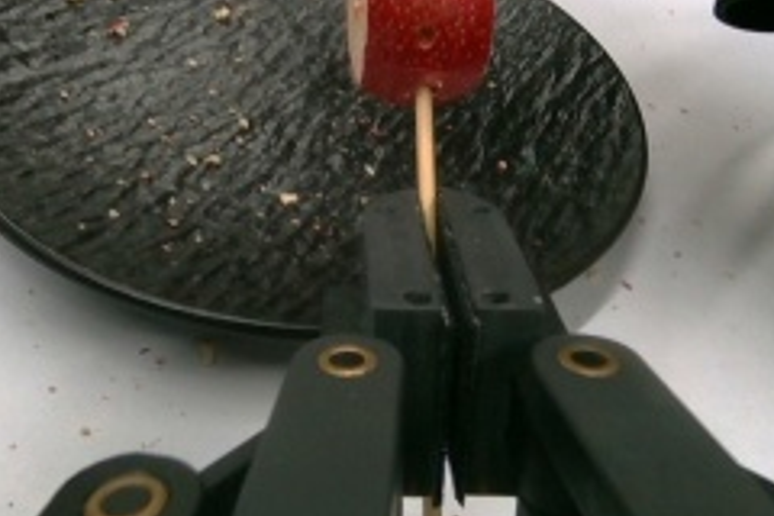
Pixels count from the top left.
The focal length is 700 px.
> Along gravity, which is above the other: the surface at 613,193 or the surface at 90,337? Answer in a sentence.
The surface at 613,193 is higher.
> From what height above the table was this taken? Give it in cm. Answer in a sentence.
It's 14.2cm up.
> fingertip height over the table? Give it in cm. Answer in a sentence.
I'd estimate 5.9cm.
